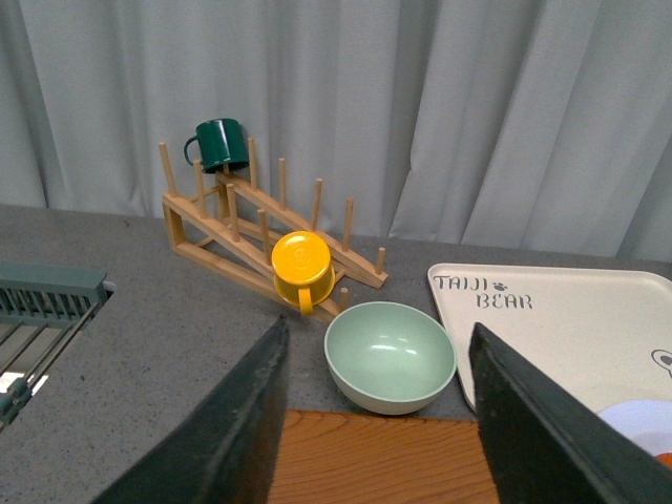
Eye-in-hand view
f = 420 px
Need depth of the surface at x=348, y=425 from the camera. [inches] 15.8
Give me the depth of the surface at x=528, y=175. [inches] 25.2
distance the surface at x=566, y=348 and the surface at x=348, y=425
[inches] 12.2
